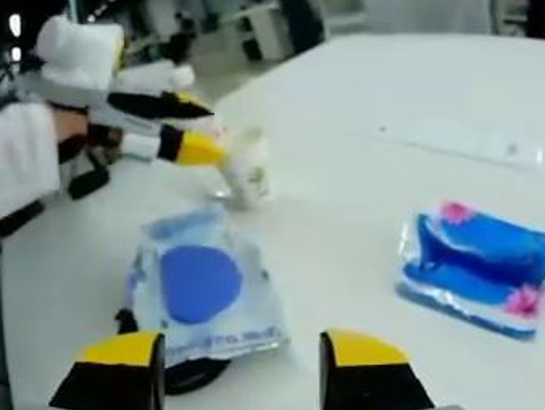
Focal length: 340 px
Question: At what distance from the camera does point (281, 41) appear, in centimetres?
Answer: 385 centimetres

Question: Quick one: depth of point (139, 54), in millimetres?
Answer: 4425 millimetres

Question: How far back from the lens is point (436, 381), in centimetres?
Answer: 19 centimetres

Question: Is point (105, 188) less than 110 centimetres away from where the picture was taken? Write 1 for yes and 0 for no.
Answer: 1

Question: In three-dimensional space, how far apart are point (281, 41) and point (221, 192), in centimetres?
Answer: 393 centimetres

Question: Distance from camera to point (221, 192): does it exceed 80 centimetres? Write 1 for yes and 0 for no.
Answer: 0

